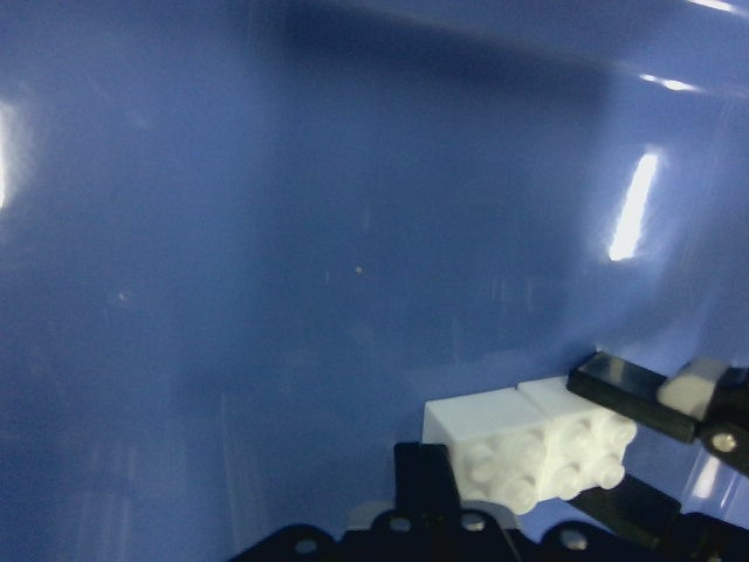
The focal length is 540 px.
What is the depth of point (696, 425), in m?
0.155
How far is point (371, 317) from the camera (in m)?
0.151
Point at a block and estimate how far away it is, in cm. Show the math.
Position in the image: (531, 444)
Endpoints: (520, 386), (542, 498)
Size in pixels = sqrt((542 - 520)**2 + (498 - 386)**2) = 114 px
True size ~ 3.4 cm
Depth = focal length * true size / size in pixels = 540 * 3.4 / 114 = 16.1 cm
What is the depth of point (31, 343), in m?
0.123
